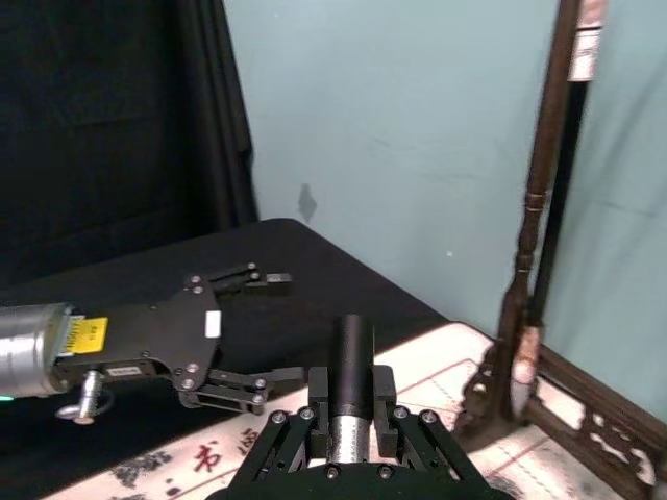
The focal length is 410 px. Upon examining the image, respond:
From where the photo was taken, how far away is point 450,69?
0.39 metres

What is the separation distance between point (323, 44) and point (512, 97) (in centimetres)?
30.4

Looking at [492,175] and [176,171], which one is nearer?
[492,175]

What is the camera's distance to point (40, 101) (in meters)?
0.70

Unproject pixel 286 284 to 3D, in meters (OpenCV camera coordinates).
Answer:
(-0.033, 0.026, 0.304)

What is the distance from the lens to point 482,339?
0.43 m

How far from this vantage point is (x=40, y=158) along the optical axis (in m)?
0.72

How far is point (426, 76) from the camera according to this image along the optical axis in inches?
16.35

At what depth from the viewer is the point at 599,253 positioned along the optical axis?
314 mm

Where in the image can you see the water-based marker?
(351, 388)

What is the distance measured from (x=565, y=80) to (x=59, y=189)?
83.1cm

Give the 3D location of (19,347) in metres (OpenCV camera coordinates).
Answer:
(-0.178, 0.056, 0.233)

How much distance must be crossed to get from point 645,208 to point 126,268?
0.65 metres

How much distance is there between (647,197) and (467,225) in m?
0.16

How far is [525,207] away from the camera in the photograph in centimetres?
24.0

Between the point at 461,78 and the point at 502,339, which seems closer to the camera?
the point at 502,339

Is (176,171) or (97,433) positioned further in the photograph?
(176,171)

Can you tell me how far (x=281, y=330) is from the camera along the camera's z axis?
46.9cm
